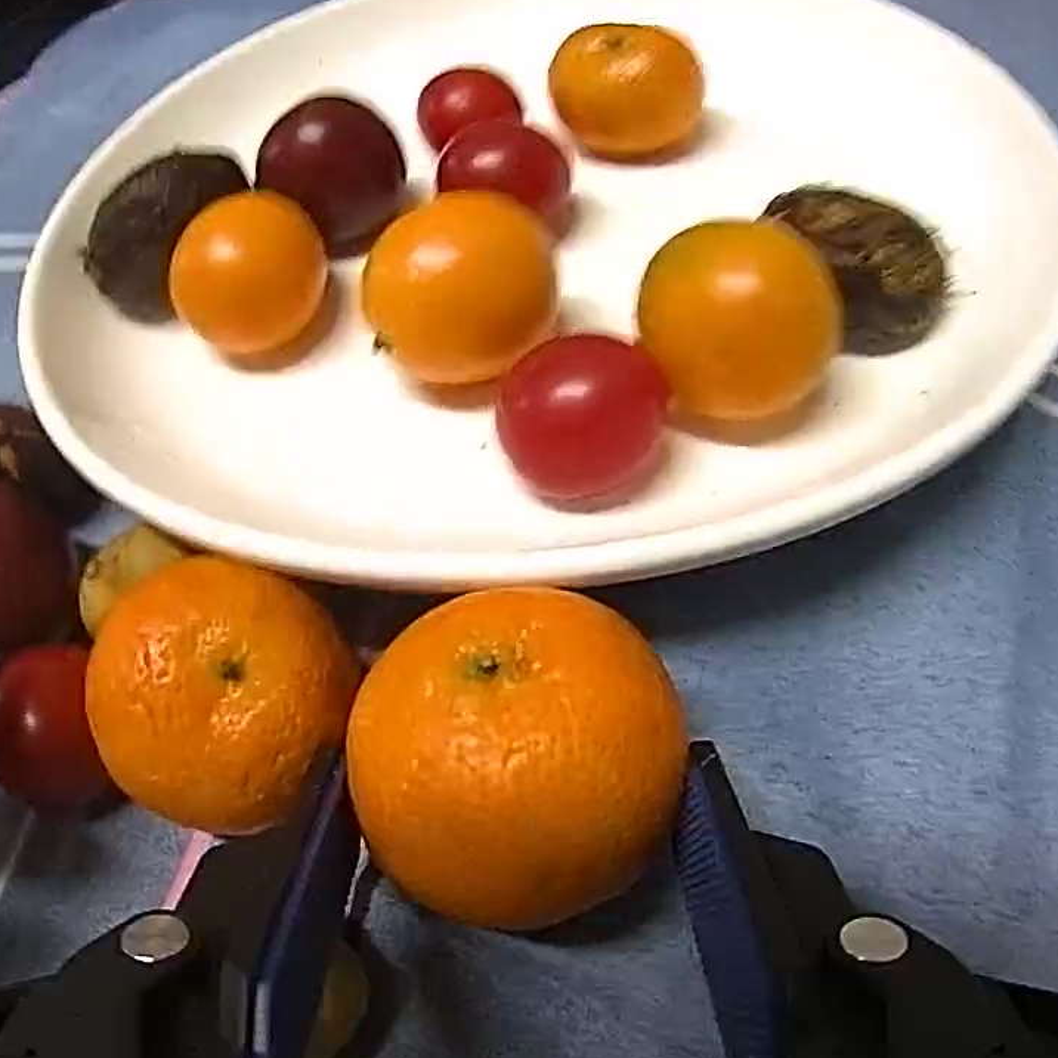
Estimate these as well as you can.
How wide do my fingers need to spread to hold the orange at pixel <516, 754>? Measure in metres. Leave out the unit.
0.044
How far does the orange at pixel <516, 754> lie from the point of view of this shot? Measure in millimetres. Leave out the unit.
101
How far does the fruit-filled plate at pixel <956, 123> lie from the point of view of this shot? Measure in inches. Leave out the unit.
7.9
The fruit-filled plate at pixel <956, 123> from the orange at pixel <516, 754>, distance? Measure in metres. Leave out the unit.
0.203
